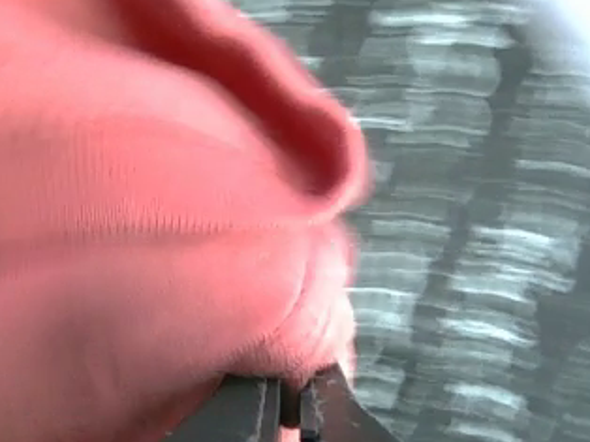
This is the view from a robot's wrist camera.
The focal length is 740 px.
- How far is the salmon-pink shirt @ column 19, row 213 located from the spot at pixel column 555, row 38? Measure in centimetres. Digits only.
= 62.2
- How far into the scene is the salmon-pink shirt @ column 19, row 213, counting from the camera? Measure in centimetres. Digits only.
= 13.2
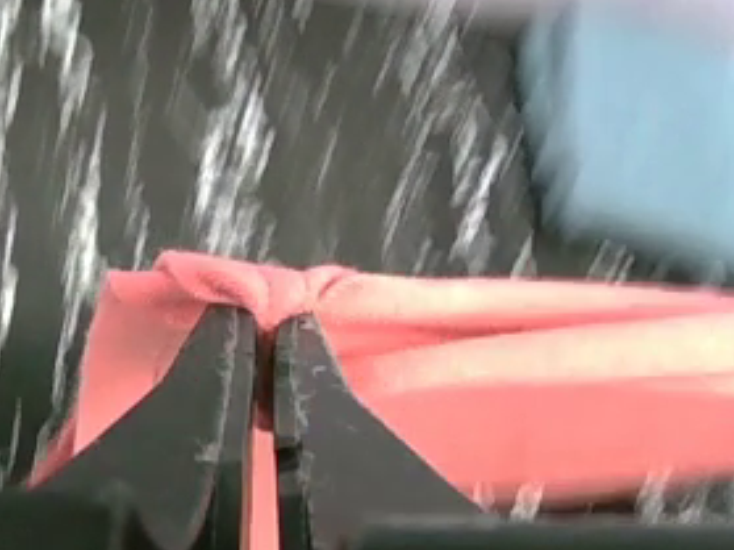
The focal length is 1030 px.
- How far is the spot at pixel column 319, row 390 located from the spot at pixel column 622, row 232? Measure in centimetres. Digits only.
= 81.8
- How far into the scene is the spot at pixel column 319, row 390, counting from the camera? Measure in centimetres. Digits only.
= 10.8
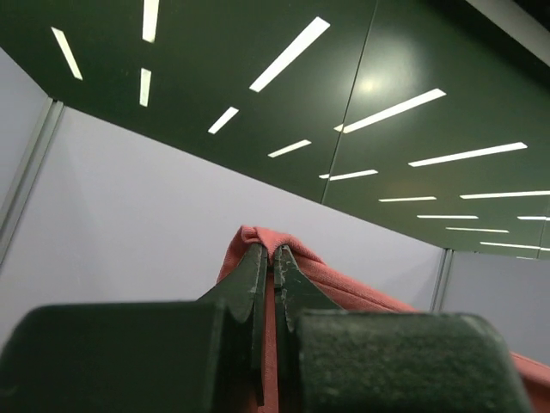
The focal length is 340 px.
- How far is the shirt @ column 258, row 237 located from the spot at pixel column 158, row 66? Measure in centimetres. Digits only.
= 156.0
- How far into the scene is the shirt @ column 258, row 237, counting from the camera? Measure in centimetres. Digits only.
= 14.6
